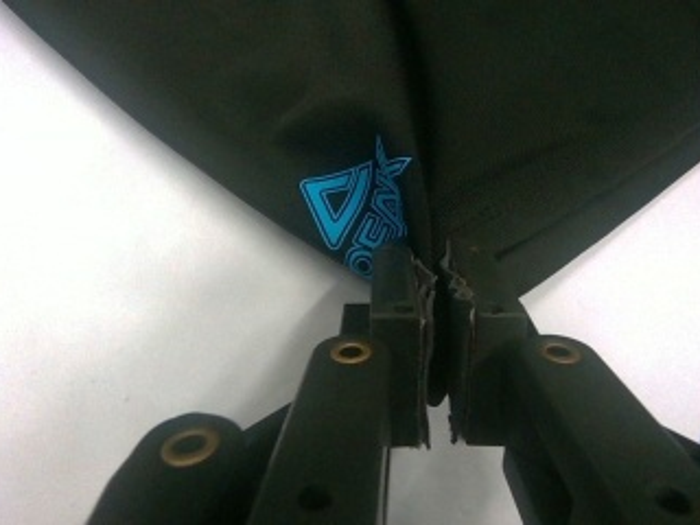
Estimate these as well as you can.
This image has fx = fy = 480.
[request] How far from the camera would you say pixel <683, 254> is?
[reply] 0.127 meters.
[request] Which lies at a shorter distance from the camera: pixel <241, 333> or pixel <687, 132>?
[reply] Pixel <241, 333>.
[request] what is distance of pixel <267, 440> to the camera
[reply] 0.066 meters.
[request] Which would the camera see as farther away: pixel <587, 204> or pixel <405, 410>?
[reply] Pixel <587, 204>.
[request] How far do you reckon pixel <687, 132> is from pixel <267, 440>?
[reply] 0.152 meters.
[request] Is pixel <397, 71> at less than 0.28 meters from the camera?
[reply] Yes.
